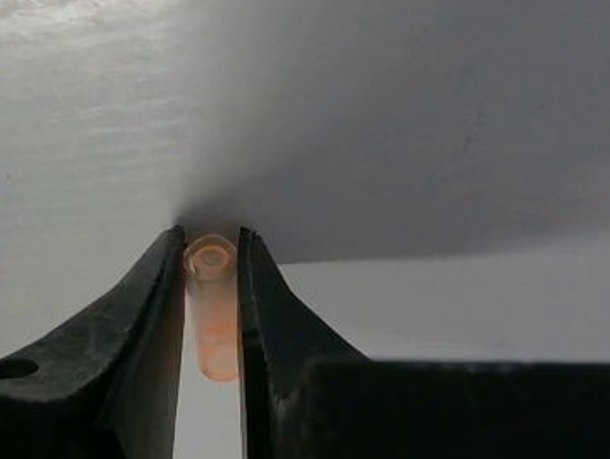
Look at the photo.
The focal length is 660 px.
Operator: Would you say the point at (15, 313) lies more than 40 centimetres from where the camera is? Format: JSON
Robot: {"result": false}
Operator: Estimate how far from the lens the point at (417, 89) is. In cm, please. Format: JSON
Robot: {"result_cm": 12.3}
Operator: What's the camera's distance to the point at (452, 296) (cm)? Format: JSON
Robot: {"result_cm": 15.9}
